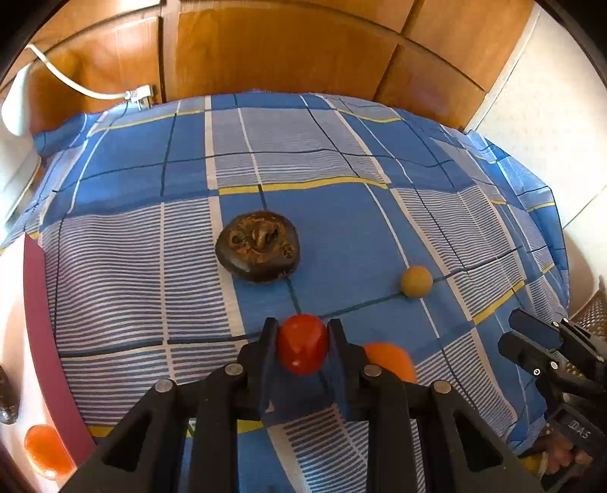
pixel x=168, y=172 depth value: 0.163 meters
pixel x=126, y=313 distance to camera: 0.102 meters
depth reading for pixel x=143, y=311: 0.106 meters
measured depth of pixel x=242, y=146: 0.199 meters
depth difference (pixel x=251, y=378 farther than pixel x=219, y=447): 0.033 meters
